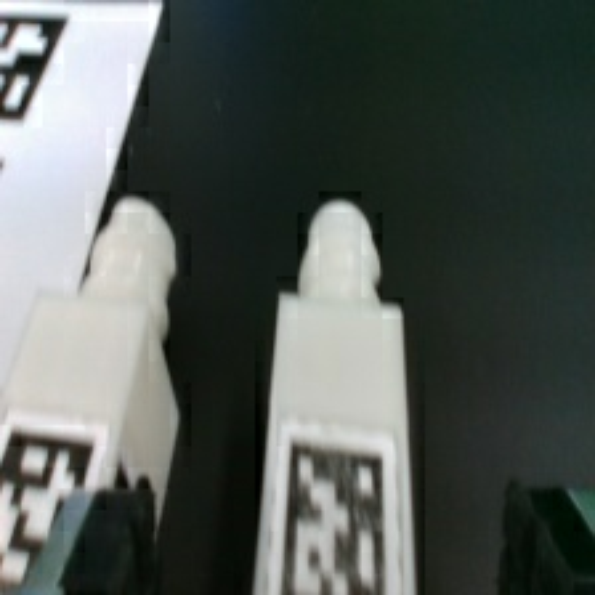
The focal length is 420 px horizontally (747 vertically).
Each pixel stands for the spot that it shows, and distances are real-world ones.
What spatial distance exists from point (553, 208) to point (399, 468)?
0.350ft

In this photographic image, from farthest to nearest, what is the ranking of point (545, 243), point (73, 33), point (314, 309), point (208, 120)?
point (73, 33), point (208, 120), point (545, 243), point (314, 309)

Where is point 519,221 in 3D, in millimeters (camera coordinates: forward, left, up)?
(152, -78, 14)

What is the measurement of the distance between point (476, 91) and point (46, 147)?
0.590ft

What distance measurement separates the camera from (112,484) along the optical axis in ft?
0.288

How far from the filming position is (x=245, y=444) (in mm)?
122

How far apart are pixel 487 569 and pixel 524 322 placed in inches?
2.00

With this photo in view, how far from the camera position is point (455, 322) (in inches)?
5.37

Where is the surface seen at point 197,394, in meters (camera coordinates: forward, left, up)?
(0.128, 0.032, -0.017)

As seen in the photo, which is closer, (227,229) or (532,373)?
(532,373)

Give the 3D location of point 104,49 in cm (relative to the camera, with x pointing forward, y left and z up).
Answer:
(19.7, 9.2, 6.4)

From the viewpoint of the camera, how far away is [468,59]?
0.618 feet

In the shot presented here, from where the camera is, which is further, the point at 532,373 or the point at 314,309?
the point at 532,373

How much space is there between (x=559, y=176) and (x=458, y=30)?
63 mm

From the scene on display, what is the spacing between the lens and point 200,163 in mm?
167

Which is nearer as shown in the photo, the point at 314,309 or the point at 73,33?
the point at 314,309

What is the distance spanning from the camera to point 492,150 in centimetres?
16.6

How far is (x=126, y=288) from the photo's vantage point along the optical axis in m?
0.113

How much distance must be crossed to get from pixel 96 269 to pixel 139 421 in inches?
1.22

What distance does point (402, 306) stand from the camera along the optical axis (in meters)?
0.139

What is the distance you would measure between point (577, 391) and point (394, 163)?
7.5 cm

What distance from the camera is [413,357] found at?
0.432ft

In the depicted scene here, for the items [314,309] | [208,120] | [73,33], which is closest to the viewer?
[314,309]
